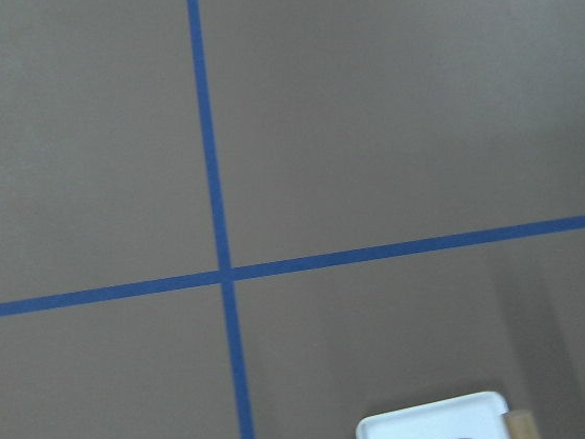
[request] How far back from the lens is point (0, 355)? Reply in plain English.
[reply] The picture puts point (0, 355) at a depth of 36.4 centimeters.
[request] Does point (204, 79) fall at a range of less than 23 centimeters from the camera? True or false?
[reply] false
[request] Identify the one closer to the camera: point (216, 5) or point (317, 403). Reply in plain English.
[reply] From the camera's viewpoint, the closer of point (216, 5) and point (317, 403) is point (317, 403).
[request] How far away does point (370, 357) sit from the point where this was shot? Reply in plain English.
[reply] The camera's distance to point (370, 357) comes out to 35.5 centimeters.
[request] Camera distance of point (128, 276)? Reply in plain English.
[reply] From the lens, point (128, 276) is about 37.6 centimeters away.
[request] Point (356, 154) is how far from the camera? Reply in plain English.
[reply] Seen from the camera, point (356, 154) lies at a depth of 39.5 centimeters.
